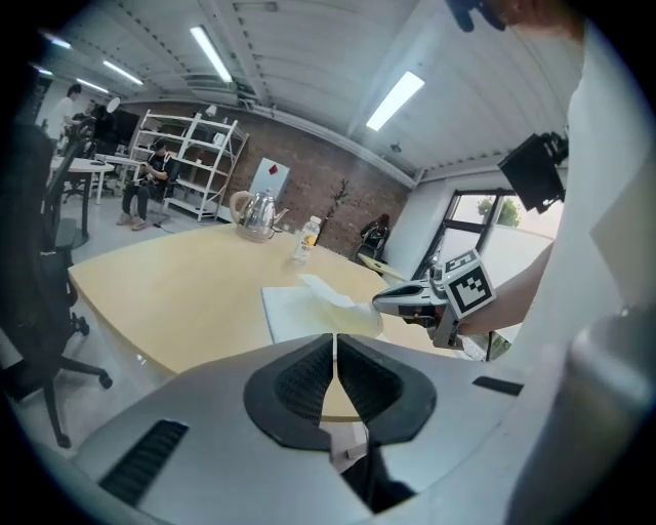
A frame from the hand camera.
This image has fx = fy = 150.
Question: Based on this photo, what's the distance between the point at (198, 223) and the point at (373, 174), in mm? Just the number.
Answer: 3644

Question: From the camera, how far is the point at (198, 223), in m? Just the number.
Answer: 2.229

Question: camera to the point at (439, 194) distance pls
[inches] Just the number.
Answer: 94.5

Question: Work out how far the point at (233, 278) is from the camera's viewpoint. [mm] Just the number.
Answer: 334

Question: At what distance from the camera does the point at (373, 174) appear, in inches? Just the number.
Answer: 122.7

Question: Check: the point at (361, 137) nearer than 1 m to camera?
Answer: No.

